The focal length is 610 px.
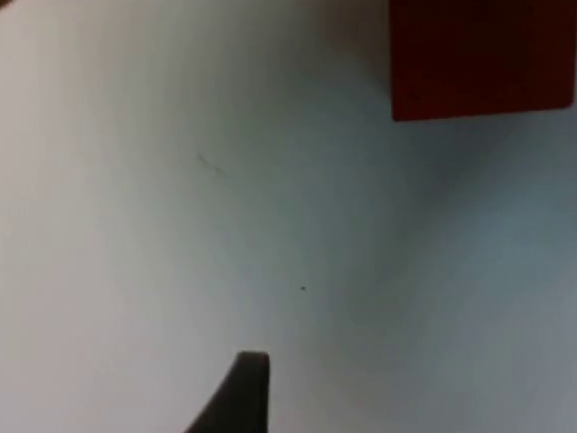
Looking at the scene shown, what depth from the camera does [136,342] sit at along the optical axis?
0.27 metres

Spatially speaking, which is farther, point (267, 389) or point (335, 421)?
point (335, 421)

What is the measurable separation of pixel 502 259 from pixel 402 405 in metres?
0.07

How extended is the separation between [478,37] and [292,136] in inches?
3.36

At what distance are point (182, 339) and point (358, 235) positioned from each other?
0.09 metres

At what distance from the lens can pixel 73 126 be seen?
0.821ft

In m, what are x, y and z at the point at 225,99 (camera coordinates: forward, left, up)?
(0.237, 0.024, 0.045)

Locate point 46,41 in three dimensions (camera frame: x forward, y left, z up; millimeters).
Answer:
(243, 94, 68)

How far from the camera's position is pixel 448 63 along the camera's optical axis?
0.17 meters

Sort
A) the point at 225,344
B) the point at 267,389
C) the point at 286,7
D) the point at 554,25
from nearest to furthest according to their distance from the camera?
the point at 267,389 → the point at 554,25 → the point at 286,7 → the point at 225,344

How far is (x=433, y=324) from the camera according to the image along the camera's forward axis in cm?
24.6

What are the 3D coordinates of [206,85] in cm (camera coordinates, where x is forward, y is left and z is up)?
(23.7, 3.1, 5.0)

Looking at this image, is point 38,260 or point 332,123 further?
point 38,260

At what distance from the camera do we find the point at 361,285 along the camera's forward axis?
0.25 m

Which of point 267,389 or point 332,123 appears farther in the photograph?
point 332,123

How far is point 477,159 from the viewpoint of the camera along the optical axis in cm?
22.7

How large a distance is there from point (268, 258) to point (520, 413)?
12.1 cm

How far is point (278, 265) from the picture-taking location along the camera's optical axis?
0.25m

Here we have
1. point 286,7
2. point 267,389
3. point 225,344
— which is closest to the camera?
point 267,389

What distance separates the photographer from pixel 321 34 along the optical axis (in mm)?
225

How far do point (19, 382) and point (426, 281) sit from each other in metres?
0.19

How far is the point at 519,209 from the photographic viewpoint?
229mm

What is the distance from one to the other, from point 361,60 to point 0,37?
14.1 cm
